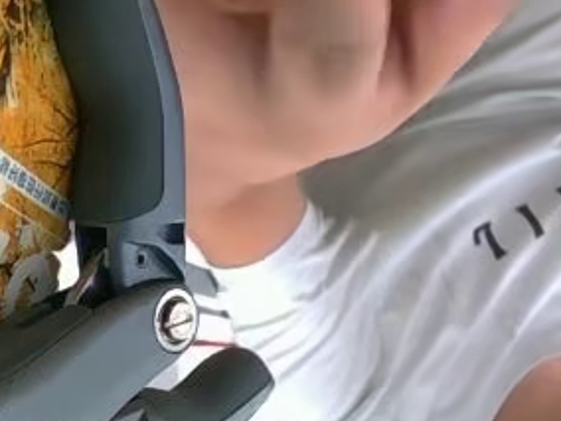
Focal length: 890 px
Q1. Checking: how far is the spot at x=498, y=224 from my camera right now?
A1. 0.79 m

Q2. What depth would a depth sensor at the camera report for the spot at x=417, y=210?
A2. 0.77 m

Q3. Please verify whether the lens is less than 2 m from the spot at x=439, y=317.
A3. Yes

Q4. Distance of the spot at x=492, y=396 from the lens?
A4. 0.78 m

Q5. How far into the scene is the spot at x=516, y=212, counting from the camera?
A5. 0.79 m

Q6. What is the depth value of the spot at x=538, y=22?
A6. 0.80 m

